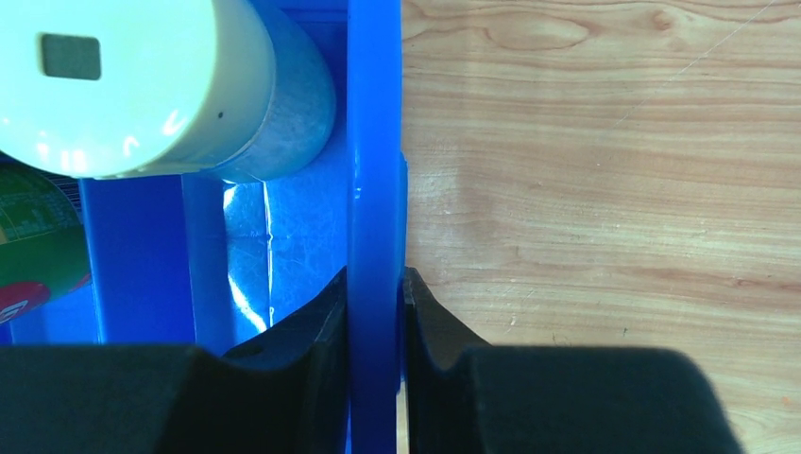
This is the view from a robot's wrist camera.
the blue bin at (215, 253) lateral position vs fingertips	left by 0.077 metres
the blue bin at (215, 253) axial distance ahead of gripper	0.029 metres
